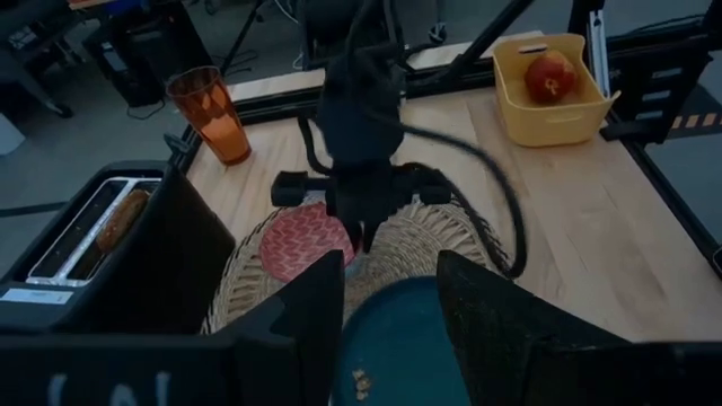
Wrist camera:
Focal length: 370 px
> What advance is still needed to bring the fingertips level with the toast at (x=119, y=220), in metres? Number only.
0.248
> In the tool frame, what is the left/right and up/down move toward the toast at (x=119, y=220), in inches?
10.3 to the left / 3.4 down
